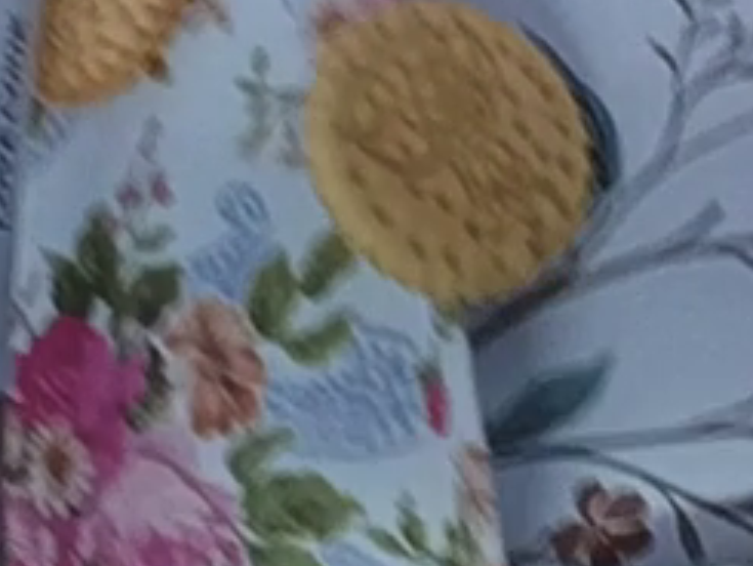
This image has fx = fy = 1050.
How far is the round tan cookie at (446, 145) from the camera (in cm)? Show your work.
True span: about 4.6 cm
Edge pixels: (371, 16), (525, 282)
Span in the image = sqrt((525 - 371)^2 + (282 - 16)^2) = 307 px
Depth = focal length * true span / span in the image = 1050 * 4.6 / 307 = 15.7 cm
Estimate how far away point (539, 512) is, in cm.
16.8
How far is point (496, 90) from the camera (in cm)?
16.0
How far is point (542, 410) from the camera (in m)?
0.170
